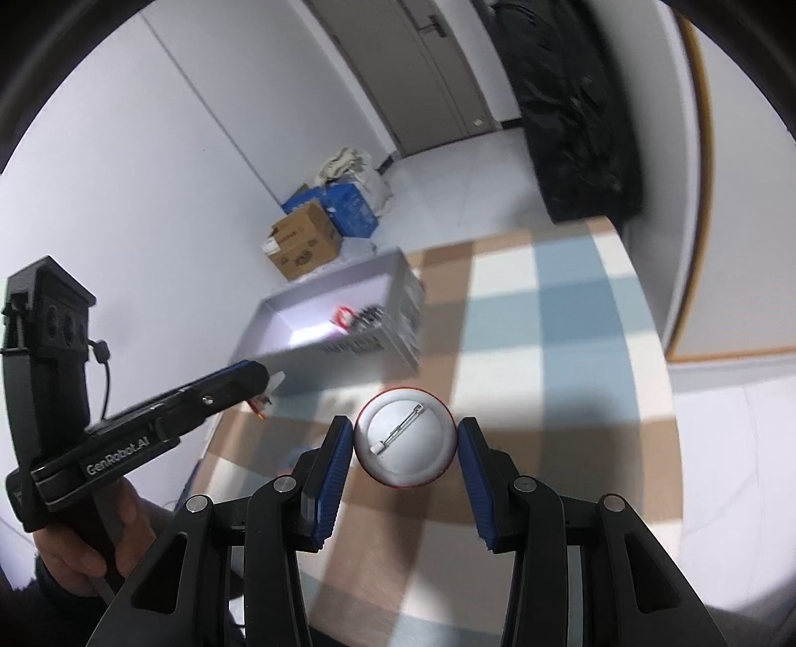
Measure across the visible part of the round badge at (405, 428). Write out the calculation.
Physical span ≈ 4.0 cm
Opposite edges: (405, 387), (405, 487)
Span in pixels = 487 - 387 = 100 px
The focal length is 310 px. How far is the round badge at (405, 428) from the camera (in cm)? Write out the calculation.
Depth = focal length × physical span / span in pixels = 310 × 4.0 / 100 = 12.4 cm
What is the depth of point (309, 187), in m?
1.439
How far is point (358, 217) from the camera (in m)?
1.362
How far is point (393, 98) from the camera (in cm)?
184.1
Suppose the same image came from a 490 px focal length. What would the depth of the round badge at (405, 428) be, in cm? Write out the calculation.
Depth = focal length × physical span / span in pixels = 490 × 4.0 / 100 = 19.6 cm
